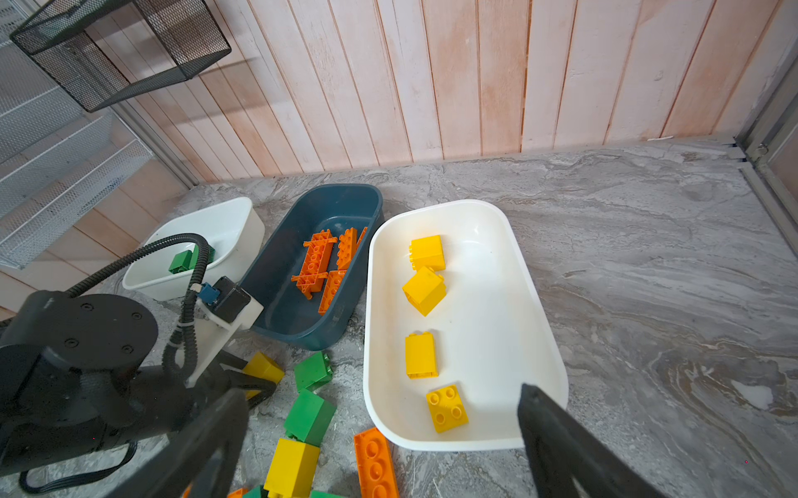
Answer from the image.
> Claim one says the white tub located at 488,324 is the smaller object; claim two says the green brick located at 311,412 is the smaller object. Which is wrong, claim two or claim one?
claim one
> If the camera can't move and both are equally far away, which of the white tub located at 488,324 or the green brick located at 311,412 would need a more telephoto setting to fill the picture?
the green brick
